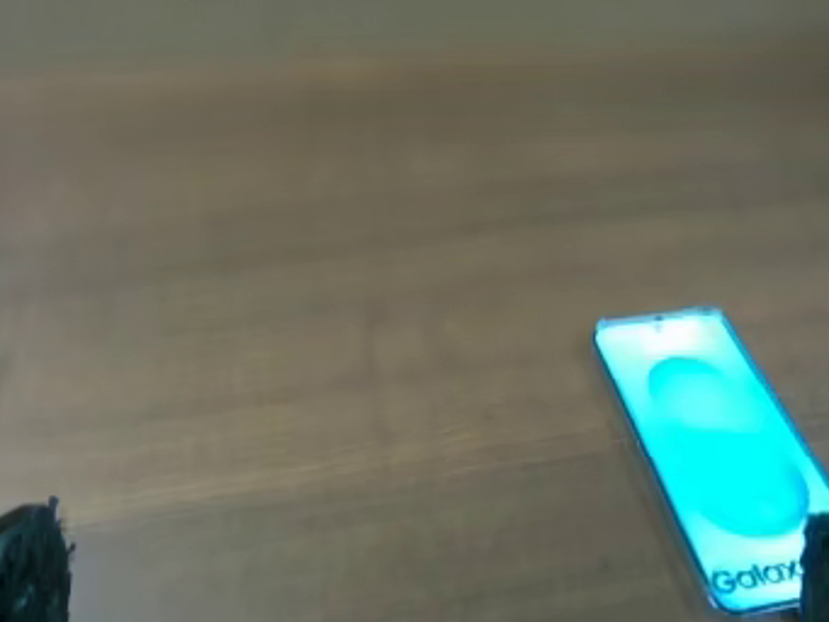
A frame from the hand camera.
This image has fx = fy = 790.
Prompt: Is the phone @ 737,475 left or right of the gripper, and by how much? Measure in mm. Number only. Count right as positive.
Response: 119

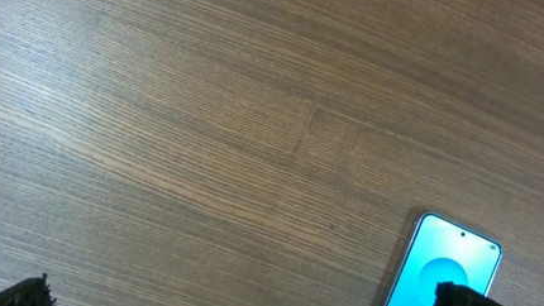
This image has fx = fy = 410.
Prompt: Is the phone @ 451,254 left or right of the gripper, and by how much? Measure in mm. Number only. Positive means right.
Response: 149

